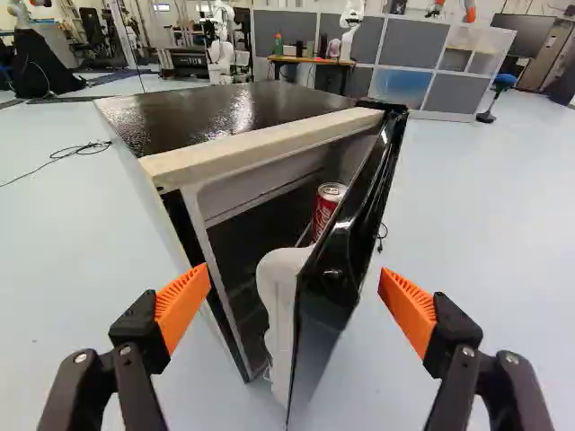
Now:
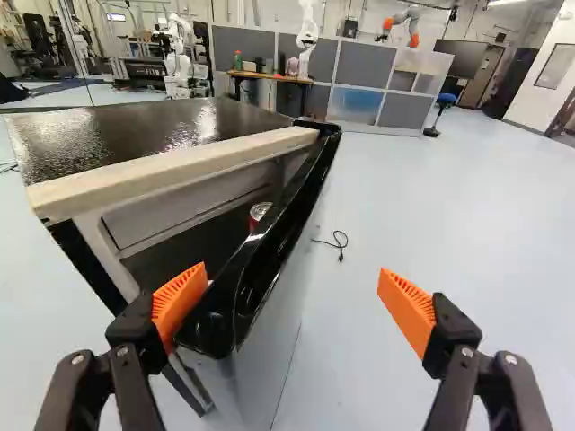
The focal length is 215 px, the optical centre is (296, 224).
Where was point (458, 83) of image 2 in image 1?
[518, 62]
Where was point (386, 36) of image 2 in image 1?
[439, 11]
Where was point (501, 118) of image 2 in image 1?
[567, 104]
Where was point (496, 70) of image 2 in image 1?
[563, 48]
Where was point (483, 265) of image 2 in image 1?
[540, 266]
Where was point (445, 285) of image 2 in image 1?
[494, 285]
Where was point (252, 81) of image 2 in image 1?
[292, 65]
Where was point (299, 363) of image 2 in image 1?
[337, 346]
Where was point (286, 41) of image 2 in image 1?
[326, 22]
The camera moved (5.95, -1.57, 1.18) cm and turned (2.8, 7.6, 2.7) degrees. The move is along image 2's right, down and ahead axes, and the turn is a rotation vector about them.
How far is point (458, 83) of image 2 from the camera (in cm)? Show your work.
Match in image 1: (518, 62)
Lens distortion: too large to triangulate
Depth by eye ≈ 674.1 cm
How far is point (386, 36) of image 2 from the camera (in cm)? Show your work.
Match in image 1: (439, 11)
Lens distortion: too large to triangulate
Depth by eye ≈ 307.9 cm
